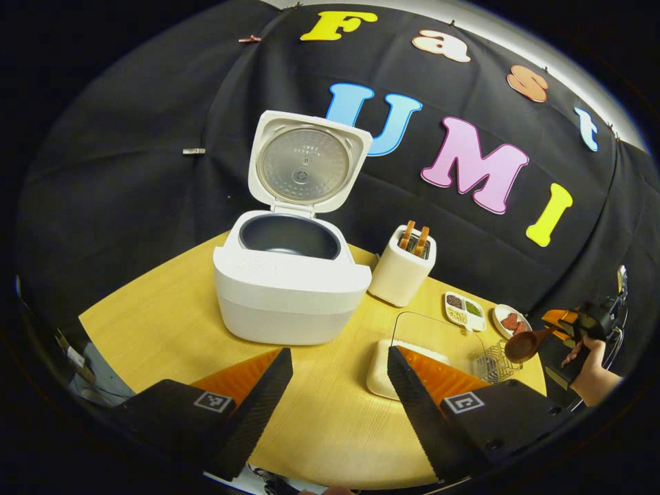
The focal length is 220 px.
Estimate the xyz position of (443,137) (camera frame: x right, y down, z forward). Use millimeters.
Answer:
(371, -420, 571)

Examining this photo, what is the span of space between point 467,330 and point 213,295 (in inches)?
25.86

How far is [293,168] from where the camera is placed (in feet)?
1.456

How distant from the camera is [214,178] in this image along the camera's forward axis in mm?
796

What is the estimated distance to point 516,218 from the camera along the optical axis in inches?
22.86

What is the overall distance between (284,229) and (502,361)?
0.601 metres

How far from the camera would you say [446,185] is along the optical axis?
63.9 cm

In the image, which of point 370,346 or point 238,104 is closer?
point 370,346

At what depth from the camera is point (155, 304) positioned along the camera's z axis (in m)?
0.334

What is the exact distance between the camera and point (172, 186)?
691 mm

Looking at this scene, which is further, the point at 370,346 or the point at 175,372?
the point at 370,346

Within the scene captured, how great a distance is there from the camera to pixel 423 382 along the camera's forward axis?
8.8cm

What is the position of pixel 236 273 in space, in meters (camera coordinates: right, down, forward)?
(-0.113, 0.035, 0.246)

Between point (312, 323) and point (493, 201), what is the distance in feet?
2.399

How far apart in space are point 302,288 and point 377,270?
1.029 feet

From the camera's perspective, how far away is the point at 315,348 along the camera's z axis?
37.5cm

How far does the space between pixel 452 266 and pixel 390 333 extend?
457mm

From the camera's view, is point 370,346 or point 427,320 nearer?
point 370,346

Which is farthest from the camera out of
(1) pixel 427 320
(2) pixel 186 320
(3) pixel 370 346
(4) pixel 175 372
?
(1) pixel 427 320

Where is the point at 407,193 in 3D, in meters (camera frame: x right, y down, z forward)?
(0.261, -0.210, 0.696)

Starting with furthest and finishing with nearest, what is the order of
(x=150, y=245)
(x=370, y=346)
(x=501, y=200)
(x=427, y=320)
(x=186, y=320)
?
(x=150, y=245), (x=501, y=200), (x=427, y=320), (x=370, y=346), (x=186, y=320)

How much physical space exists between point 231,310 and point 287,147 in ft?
1.186

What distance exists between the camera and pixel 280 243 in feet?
1.589
